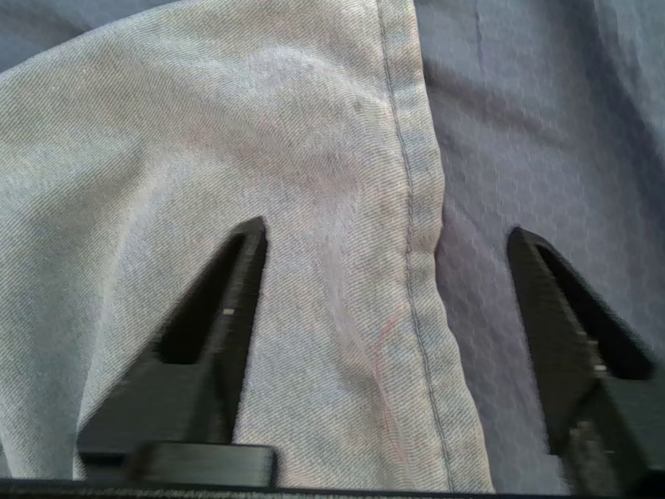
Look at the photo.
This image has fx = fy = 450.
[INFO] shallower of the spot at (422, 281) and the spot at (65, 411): The spot at (422, 281).
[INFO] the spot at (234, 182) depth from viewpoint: 211 millimetres.
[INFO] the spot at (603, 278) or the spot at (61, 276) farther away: The spot at (61, 276).
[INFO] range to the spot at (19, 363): 214 millimetres.
